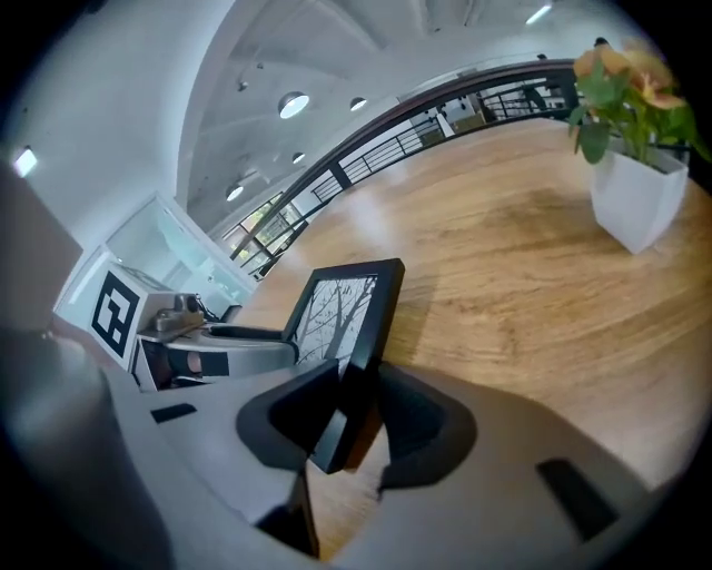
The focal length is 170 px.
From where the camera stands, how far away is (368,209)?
0.367m

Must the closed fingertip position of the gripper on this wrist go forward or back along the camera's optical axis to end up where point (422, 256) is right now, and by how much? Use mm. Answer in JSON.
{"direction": "forward", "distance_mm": 60}

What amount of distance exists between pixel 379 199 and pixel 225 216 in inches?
198.87

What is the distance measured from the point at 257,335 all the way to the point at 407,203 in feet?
0.995

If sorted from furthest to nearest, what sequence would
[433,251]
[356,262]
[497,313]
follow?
[356,262] → [433,251] → [497,313]

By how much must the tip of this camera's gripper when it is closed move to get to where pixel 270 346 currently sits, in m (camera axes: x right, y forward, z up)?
(-0.062, 0.014, 0.000)

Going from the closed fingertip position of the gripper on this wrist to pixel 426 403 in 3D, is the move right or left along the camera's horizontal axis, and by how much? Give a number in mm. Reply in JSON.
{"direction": "right", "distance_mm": 36}

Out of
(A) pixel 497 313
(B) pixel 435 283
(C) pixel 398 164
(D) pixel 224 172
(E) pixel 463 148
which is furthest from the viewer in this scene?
(D) pixel 224 172

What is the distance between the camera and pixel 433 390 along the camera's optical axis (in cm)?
6.4

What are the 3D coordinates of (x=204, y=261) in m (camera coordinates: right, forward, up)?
(-2.279, 1.992, 0.289)

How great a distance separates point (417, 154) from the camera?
0.557 m

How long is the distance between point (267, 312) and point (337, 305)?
232 millimetres

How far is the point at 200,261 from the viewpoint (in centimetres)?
203.9

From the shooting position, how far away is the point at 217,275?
219.9 cm

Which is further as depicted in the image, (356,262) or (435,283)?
(356,262)

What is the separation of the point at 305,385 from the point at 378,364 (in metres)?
0.053

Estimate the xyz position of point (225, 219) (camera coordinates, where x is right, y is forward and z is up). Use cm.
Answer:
(-347.7, 363.8, 160.2)

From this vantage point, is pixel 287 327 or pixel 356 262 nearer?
pixel 287 327

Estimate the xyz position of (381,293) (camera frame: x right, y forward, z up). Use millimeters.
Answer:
(17, 119, -9)

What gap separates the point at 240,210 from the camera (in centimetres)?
394.3

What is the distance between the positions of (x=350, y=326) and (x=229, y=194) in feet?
16.577

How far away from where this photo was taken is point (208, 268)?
215.8 centimetres

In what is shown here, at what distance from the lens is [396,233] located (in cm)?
22.8

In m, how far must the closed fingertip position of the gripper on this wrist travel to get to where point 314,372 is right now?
0.027

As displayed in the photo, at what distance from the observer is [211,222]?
131.05 inches

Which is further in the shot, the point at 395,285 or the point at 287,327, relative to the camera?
the point at 287,327

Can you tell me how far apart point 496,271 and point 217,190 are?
5105 mm
